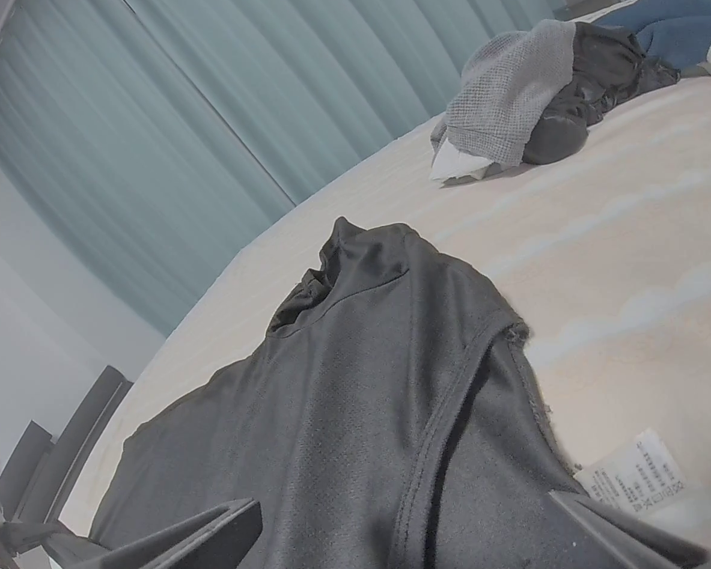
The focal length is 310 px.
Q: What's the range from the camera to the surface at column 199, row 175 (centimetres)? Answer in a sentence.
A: In this image, the depth of the surface at column 199, row 175 is roughly 169.3 centimetres.
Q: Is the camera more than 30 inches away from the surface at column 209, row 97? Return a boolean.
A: True
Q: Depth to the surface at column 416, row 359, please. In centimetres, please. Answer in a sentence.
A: The camera sees the surface at column 416, row 359 at a depth of 14.5 centimetres.
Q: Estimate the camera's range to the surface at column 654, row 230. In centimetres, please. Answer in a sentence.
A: Seen from the camera, the surface at column 654, row 230 lies at a depth of 11.9 centimetres.
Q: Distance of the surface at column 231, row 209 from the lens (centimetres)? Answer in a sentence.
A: From the viewpoint of this photo, the surface at column 231, row 209 is 178.4 centimetres away.
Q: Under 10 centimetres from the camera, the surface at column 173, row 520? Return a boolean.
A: False
